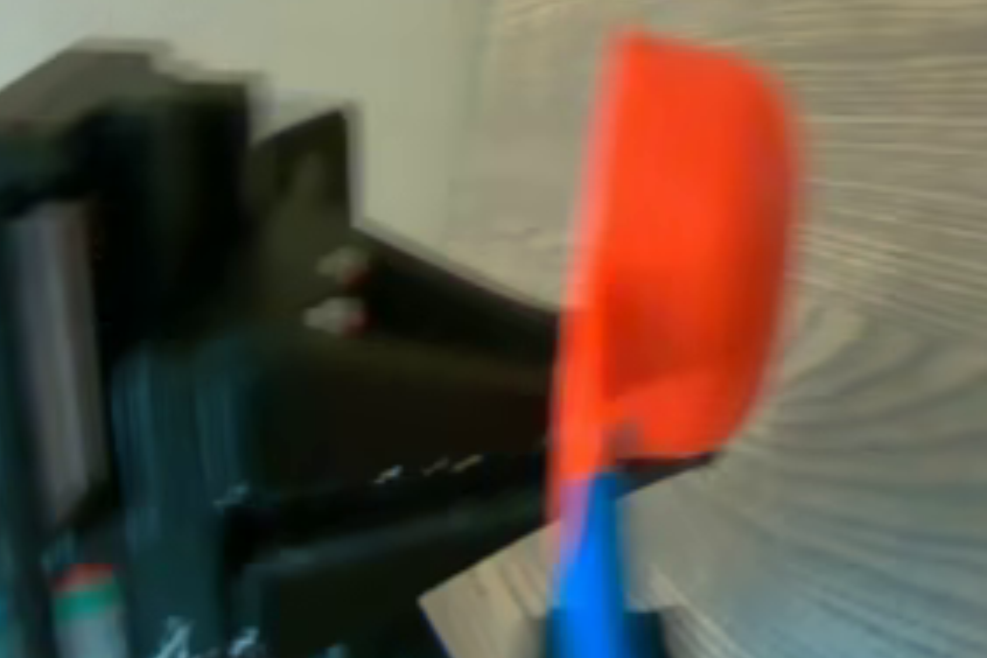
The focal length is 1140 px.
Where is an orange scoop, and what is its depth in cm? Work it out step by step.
Location: (691, 155)
Edge pixels: (653, 456), (709, 50)
Size in the image = sqrt((709 - 653)^2 + (456 - 50)^2) = 410 px
True size ≈ 5.6 cm
Distance from the camera = focal length * true size / size in the image = 1140 * 5.6 / 410 = 15.6 cm
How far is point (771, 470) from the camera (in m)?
0.393
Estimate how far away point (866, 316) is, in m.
0.357
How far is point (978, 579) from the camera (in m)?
0.297
